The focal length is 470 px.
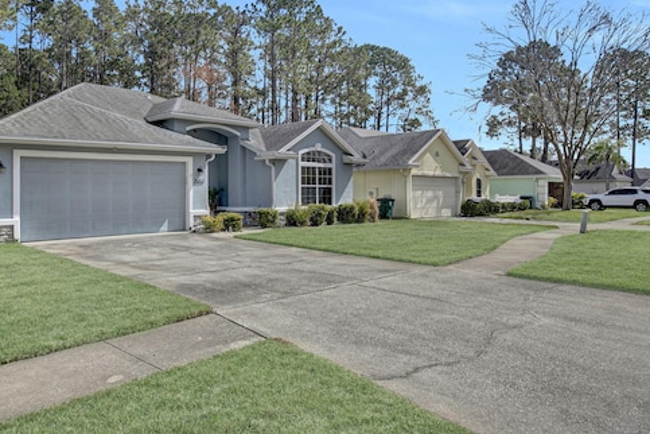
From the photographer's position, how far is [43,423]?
3.08m

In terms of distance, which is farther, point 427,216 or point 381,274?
point 427,216

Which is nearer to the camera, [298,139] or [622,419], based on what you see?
[622,419]

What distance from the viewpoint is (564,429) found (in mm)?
3408

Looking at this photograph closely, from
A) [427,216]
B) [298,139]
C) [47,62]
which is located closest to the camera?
[298,139]

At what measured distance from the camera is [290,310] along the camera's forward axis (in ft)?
20.2

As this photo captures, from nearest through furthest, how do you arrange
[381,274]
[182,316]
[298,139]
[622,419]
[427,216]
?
[622,419] → [182,316] → [381,274] → [298,139] → [427,216]

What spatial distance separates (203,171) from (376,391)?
13.1m

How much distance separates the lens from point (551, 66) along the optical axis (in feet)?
91.7

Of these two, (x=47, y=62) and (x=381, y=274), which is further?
(x=47, y=62)

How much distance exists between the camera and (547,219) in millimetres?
24761

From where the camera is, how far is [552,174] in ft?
118

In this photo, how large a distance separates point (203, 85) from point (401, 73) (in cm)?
2494

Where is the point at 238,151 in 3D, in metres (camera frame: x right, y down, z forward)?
(-3.59, -2.72, 19.10)

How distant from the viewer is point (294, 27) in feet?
129

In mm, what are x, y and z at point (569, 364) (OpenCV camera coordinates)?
(2274, 1367, 4646)

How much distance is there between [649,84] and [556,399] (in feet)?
95.2

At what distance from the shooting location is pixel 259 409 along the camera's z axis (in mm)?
3377

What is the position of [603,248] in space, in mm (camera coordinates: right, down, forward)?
(7221, 795, 12868)

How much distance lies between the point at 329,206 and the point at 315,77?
26.4 meters

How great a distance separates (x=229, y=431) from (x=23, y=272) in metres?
6.73

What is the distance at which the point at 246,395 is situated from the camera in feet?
11.8

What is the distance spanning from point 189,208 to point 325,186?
24.1 feet
